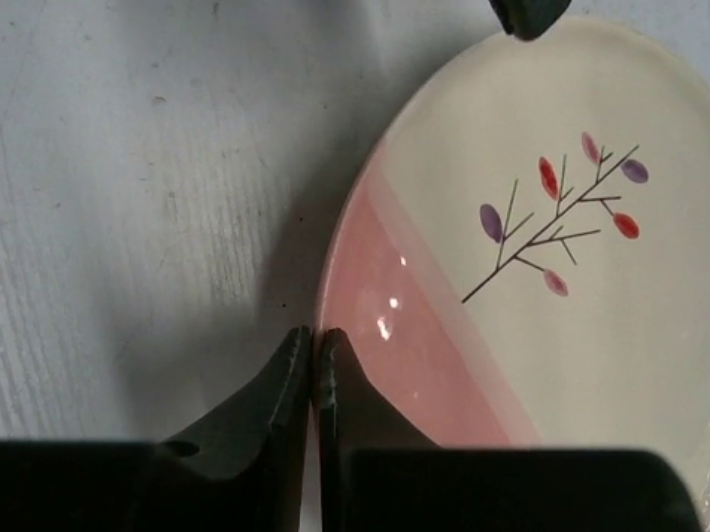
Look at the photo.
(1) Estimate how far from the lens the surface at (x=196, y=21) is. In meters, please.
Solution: ~0.167 m
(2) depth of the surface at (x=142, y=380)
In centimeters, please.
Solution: ~16.3 cm
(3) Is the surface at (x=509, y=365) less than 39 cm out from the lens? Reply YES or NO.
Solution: YES
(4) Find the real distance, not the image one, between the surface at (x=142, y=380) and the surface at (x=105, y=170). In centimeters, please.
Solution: ~5.9 cm
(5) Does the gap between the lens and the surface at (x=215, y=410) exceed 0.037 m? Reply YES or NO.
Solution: YES
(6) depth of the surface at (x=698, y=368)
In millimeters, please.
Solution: ~245 mm
